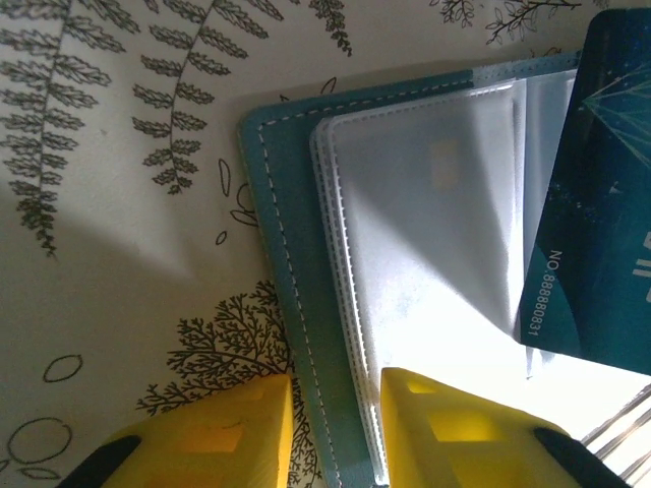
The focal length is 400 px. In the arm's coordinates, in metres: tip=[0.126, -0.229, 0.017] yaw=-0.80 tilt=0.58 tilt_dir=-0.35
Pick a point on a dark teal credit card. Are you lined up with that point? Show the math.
Dark teal credit card: at (586, 295)
Spot straight below the gripper: (336, 389)
Gap right in the image ~ 0.062 m
Gap up in the image ~ 0.018 m
Image right, in the arm's axes = (cos(yaw), sin(yaw)) = (cos(-0.80), sin(-0.80)) = (0.697, -0.717)
Image up, in the arm's axes = (-sin(yaw), cos(yaw)) = (0.717, 0.697)
Move = gap right * image right + gap up * image up = 0.062 * (0.697, -0.717) + 0.018 * (0.717, 0.697) = (0.056, -0.032) m
New position = tip + move = (0.126, -0.229) + (0.056, -0.032) = (0.182, -0.261) m
Length of the move = sqrt(0.056**2 + (-0.032)**2) = 0.064 m
Lined up (within 0.02 m)? 0.064 >= 0.02, so no
